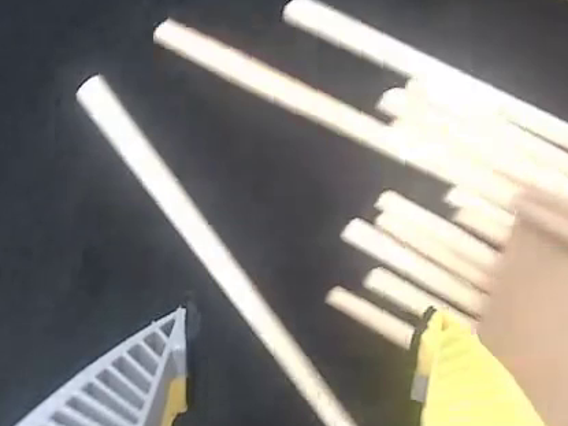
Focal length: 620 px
The camera is separated from pixel (507, 60) by 17 centimeters.
Pixel (498, 267) appears at a camera distance of 16 centimeters.
Along the camera's viewing axis, pixel (518, 89) is 17 centimeters out.
Along the camera's viewing axis, pixel (193, 266) is 16 centimeters out.
